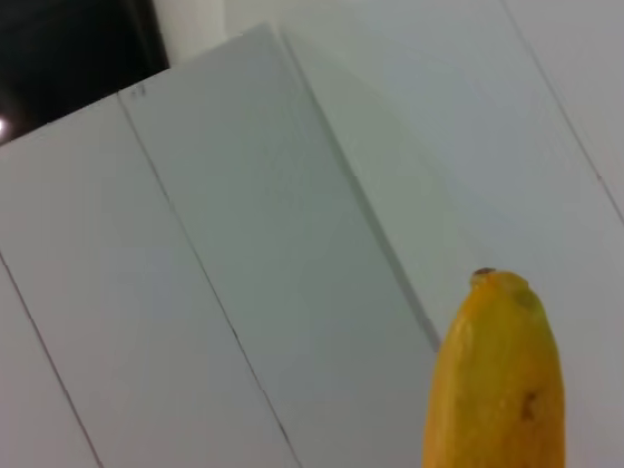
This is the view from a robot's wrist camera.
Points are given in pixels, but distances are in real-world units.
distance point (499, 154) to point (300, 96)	0.7 metres
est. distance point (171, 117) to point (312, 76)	0.3 metres
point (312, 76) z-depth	1.3 metres
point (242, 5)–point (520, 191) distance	1.0 metres
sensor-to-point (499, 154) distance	0.8 metres
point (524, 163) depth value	0.7 metres
